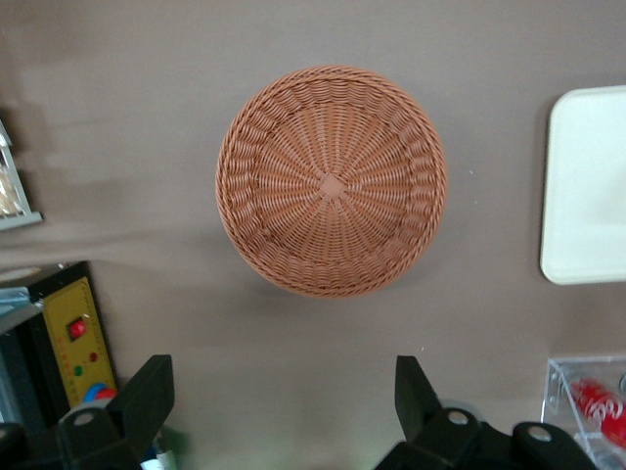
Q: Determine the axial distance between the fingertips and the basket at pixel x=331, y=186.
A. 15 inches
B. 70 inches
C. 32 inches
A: A
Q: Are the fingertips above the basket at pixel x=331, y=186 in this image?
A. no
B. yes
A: A
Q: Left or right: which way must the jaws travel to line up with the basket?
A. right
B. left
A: A
